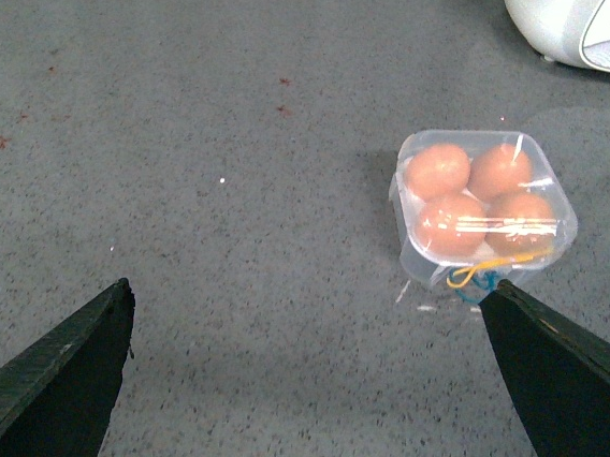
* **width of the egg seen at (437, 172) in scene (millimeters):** 46
